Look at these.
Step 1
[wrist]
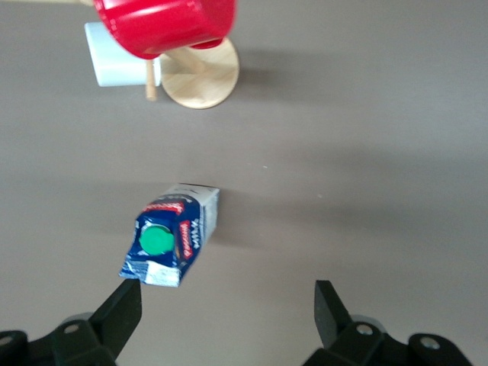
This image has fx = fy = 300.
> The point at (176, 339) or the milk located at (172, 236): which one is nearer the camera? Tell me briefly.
The milk located at (172, 236) is nearer.
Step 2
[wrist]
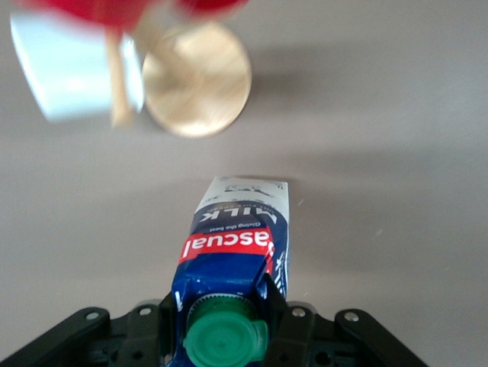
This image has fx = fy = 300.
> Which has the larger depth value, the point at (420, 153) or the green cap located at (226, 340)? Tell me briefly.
Probably the point at (420, 153).
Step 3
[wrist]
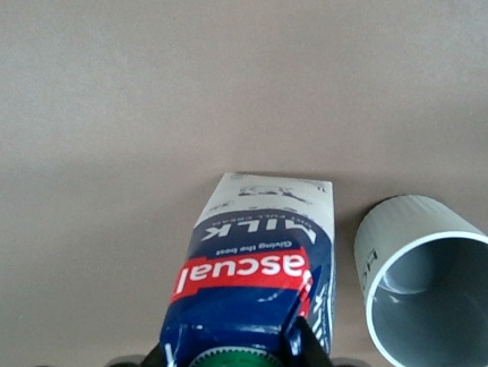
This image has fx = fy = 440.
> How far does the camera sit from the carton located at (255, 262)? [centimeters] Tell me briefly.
Estimated at 15 centimeters.
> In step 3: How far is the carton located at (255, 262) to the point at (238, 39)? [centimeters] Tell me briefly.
Estimated: 19 centimeters.
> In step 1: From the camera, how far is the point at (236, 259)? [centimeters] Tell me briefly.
Somewhere near 53 centimeters.
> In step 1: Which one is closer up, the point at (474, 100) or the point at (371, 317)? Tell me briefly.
That would be the point at (474, 100).
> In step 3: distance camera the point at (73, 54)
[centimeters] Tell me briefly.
I'd estimate 32 centimeters.
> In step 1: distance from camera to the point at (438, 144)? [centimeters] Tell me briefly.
46 centimeters.
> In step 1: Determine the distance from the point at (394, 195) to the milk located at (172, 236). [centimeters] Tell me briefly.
Somewhere around 37 centimeters.
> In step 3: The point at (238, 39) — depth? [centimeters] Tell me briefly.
It's about 30 centimeters away.
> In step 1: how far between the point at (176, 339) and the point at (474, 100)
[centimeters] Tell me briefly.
roughly 66 centimeters
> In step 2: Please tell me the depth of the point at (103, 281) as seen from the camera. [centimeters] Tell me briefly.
Roughly 39 centimeters from the viewpoint.
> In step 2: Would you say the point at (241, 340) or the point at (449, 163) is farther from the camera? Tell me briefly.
The point at (449, 163) is farther.
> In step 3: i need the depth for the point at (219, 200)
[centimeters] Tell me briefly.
Roughly 24 centimeters from the viewpoint.
